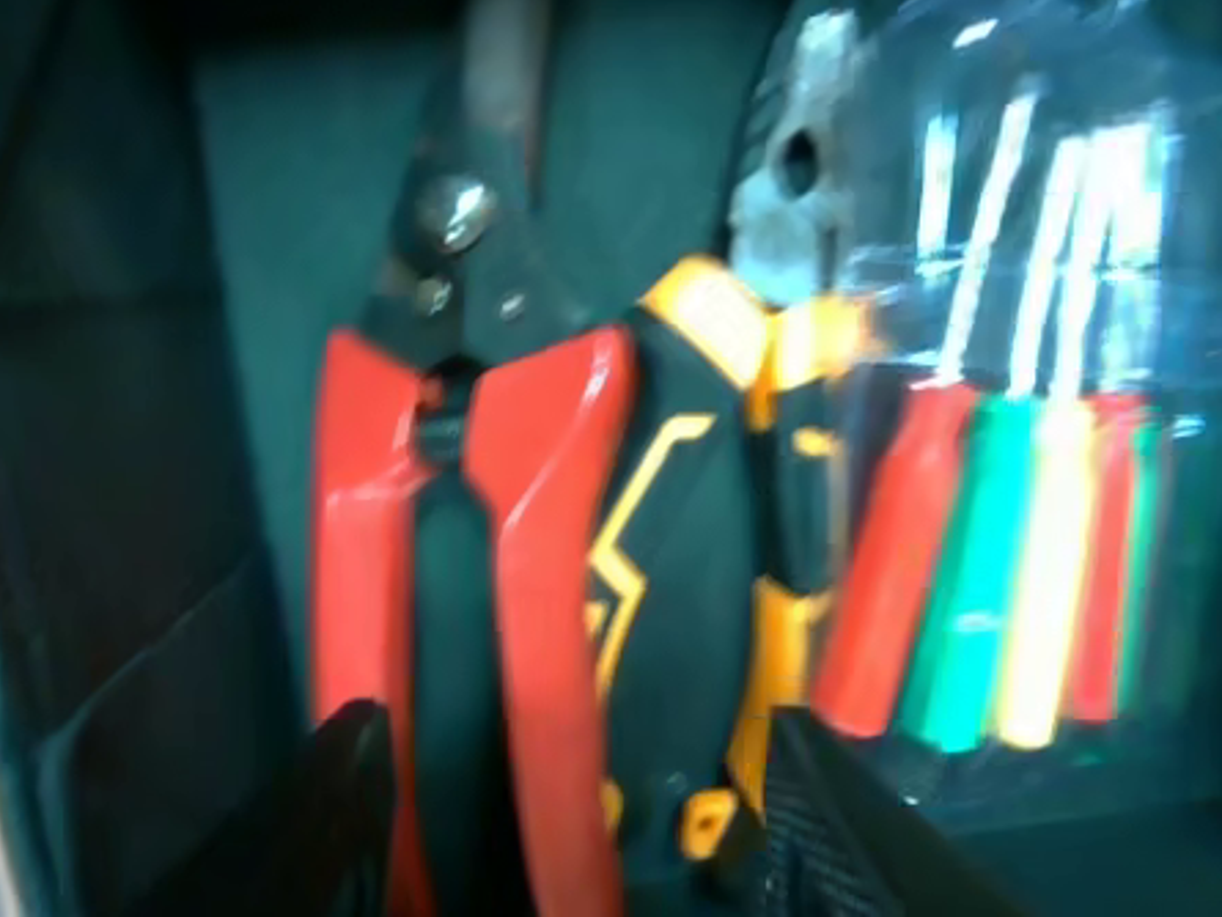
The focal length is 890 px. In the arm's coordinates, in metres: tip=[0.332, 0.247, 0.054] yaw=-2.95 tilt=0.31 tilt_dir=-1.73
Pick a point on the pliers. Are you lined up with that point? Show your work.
Pliers: pixel (476, 382)
Where the gripper would land: (558, 635)
Error right in the image: about -0.011 m
Error up in the image: about 0.035 m
Image right, in the arm's axes = (cos(yaw), sin(yaw)) = (cos(-2.95), sin(-2.95)) = (-0.982, -0.190)
Image up, in the arm's axes = (-sin(yaw), cos(yaw)) = (0.190, -0.982)
Move = error right * image right + error up * image up = -0.011 * (-0.982, -0.190) + 0.035 * (0.190, -0.982) = (0.017, -0.032) m
Target = tip + move = (0.332, 0.247) + (0.017, -0.032) = (0.349, 0.215) m
Distance to move = sqrt(0.017^2 + (-0.032)^2) = 0.036 m
Lined up (within 0.02 m)? 0.036 >= 0.02, so no
